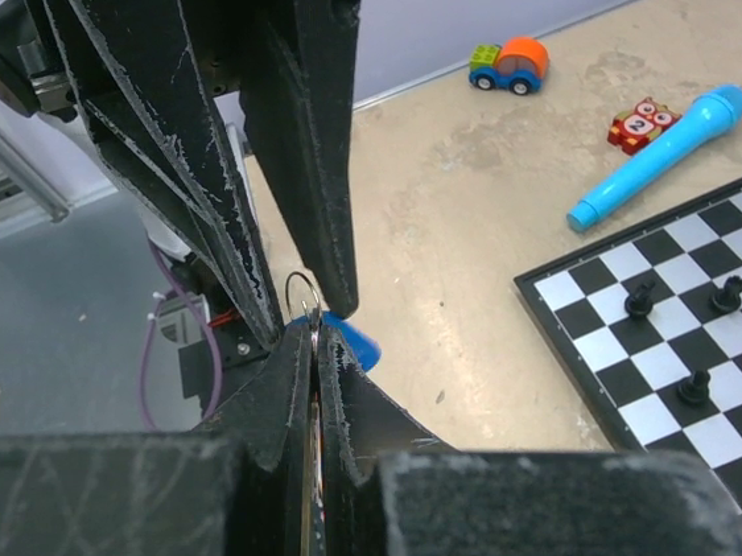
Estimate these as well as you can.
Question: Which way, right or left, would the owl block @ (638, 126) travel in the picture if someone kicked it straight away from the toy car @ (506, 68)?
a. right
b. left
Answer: a. right

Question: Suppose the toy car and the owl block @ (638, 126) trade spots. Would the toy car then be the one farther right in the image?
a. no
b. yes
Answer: b. yes

